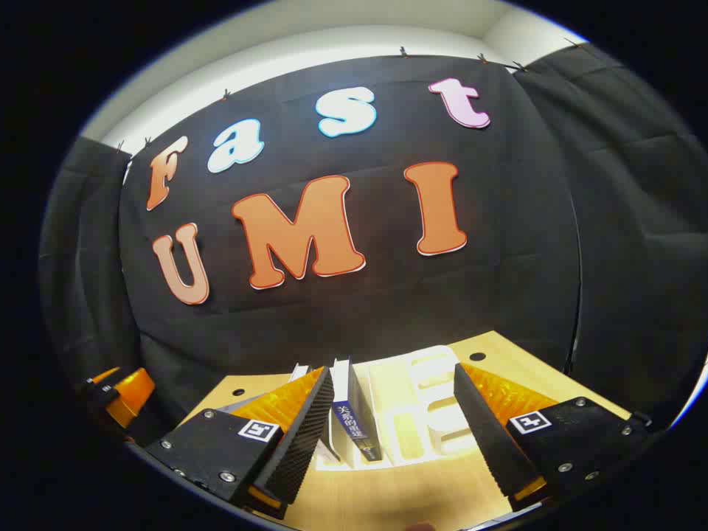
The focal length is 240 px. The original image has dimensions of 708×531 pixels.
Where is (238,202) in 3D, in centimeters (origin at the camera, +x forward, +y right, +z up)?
(61.7, -34.6, 21.0)

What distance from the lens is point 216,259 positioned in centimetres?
67.5

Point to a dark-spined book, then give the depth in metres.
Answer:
(351, 420), 0.283 metres

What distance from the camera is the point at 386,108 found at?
0.561 m

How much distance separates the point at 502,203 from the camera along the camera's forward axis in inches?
24.39

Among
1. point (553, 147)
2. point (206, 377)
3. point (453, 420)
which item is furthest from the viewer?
point (206, 377)

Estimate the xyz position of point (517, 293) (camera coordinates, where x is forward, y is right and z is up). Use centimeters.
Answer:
(68.9, 57.9, -11.4)

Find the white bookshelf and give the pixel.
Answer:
[426,413]

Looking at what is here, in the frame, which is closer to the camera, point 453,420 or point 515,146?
point 453,420

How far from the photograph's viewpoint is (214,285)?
2.296 feet

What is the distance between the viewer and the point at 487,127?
55.9 cm

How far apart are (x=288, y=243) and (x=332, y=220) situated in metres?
0.145

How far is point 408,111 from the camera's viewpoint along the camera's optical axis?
562mm

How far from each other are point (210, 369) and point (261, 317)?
0.439m

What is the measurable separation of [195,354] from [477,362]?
1.072 meters

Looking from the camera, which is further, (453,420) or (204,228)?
(204,228)

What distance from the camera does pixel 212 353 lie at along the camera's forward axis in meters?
0.770

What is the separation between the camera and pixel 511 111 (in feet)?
1.718

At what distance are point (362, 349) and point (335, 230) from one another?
44.4cm
